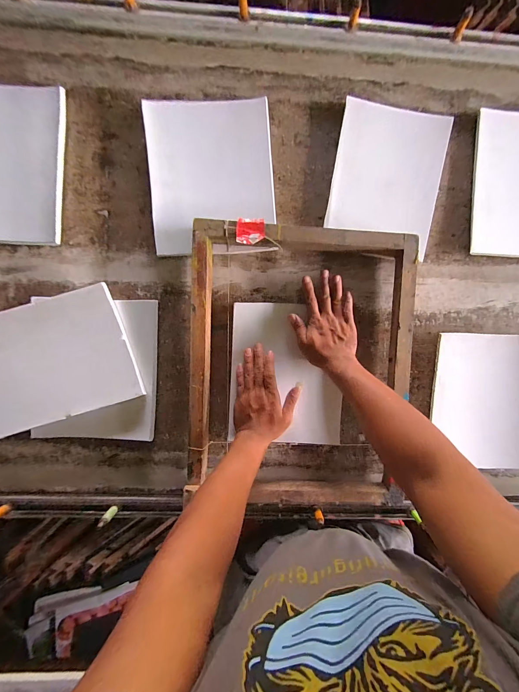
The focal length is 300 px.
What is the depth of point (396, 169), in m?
0.564
